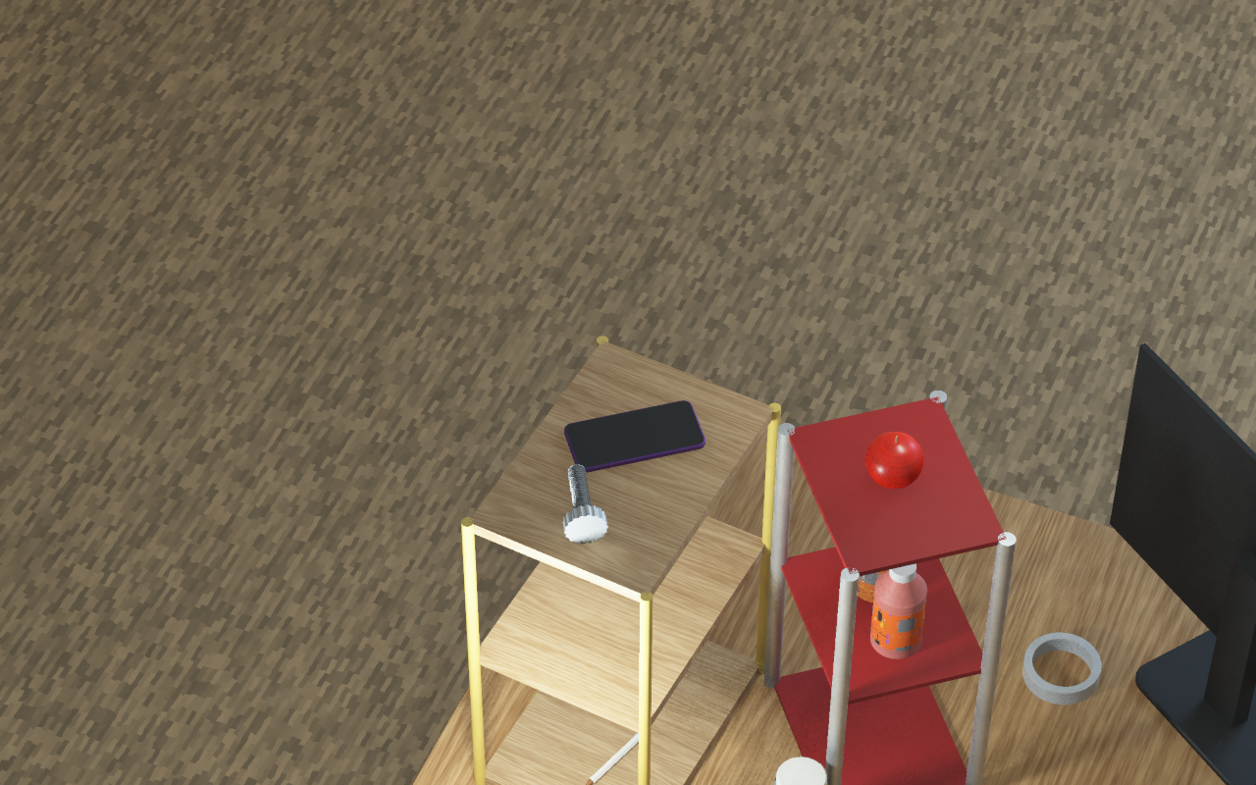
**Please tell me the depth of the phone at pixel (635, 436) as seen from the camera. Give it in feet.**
12.3

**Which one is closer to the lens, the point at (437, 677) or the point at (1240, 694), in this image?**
point at (1240, 694)

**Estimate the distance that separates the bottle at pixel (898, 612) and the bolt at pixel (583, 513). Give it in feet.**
1.4

